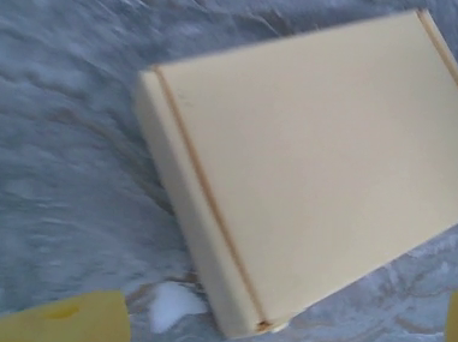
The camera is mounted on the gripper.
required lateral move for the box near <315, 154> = Right
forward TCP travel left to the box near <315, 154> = 3.9 inches
